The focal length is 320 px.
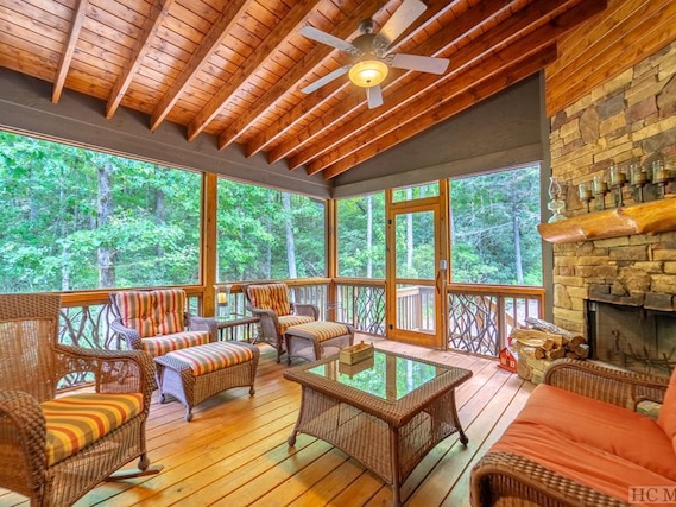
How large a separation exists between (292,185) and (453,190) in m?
2.51

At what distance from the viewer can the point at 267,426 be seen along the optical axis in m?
2.41

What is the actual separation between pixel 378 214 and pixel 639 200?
3.32 metres

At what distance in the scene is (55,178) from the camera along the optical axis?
3.34 metres

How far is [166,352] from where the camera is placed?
286 centimetres

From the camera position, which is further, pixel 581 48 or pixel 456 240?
pixel 456 240

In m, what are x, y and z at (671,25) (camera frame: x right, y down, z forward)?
(2.47, -1.69, 2.49)

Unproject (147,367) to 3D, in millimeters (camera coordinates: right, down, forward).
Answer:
(-1128, 675, 1871)

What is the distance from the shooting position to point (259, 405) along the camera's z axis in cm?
277

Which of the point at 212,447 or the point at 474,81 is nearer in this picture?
the point at 212,447

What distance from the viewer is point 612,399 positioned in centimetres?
181

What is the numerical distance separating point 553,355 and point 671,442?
73.3 inches

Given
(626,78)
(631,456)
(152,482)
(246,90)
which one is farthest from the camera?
(246,90)

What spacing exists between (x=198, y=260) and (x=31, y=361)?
2405 mm

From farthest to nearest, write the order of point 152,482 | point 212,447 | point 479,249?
point 479,249
point 212,447
point 152,482

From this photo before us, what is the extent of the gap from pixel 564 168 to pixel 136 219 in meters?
4.96

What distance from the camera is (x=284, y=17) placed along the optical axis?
2.72 meters

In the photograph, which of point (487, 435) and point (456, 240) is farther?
point (456, 240)

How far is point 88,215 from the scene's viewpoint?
3555mm

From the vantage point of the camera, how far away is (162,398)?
9.18 feet

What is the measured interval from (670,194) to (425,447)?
8.25 feet

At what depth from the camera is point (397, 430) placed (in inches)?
65.6

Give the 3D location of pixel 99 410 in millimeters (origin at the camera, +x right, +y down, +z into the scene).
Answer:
(-1213, 795, 1593)
